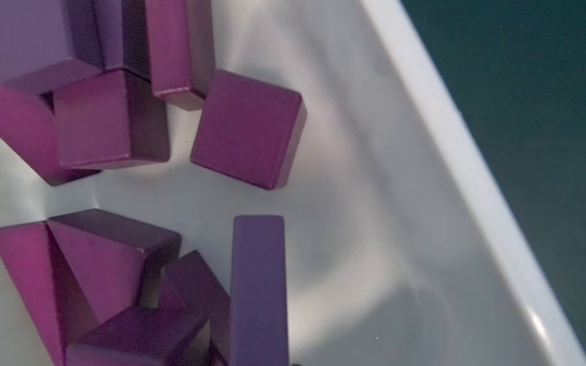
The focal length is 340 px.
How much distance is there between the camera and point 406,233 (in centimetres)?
11.8

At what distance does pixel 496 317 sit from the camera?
75 millimetres

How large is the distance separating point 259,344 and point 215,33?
108 mm

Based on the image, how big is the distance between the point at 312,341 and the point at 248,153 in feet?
0.244

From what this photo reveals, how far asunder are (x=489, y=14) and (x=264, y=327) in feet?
0.397

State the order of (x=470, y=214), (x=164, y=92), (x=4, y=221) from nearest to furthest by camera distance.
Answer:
(x=470, y=214)
(x=164, y=92)
(x=4, y=221)

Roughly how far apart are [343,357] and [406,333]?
0.081 ft

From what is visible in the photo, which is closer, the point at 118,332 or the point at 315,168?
the point at 118,332

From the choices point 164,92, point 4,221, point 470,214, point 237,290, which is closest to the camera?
point 470,214

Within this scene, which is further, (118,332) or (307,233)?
(307,233)

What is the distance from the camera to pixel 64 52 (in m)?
0.095

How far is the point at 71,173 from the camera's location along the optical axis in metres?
0.132

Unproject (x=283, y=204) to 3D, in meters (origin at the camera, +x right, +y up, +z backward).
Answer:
(-0.004, -0.008, -0.131)

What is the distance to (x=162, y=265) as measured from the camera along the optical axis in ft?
0.389

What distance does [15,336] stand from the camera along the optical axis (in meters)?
0.112

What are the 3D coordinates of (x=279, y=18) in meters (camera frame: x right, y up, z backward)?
(-0.006, 0.057, -0.129)

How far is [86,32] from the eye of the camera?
101 mm

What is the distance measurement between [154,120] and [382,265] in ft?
0.325

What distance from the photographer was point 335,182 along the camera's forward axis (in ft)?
0.425

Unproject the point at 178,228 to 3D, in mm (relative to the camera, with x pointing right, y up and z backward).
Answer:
(-47, -17, -134)

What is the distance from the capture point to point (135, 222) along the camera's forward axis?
0.132 meters

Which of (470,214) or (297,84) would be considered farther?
(297,84)
